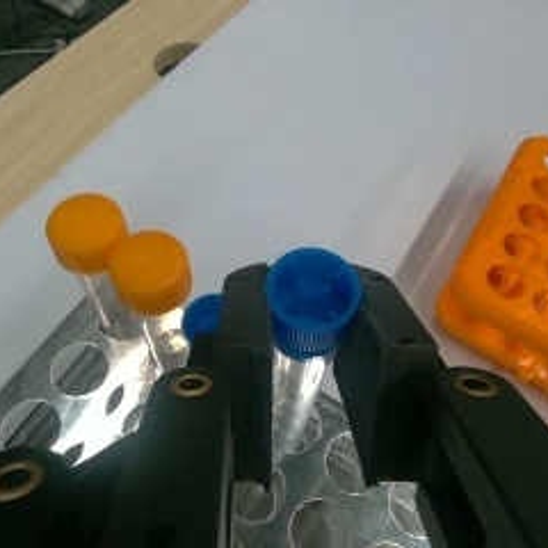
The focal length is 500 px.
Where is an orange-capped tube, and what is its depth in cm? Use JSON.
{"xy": [149, 268], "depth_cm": 12.6}
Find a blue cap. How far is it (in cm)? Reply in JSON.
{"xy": [313, 291], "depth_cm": 9.5}
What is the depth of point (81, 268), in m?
0.132
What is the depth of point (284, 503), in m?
0.151
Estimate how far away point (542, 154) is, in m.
0.266
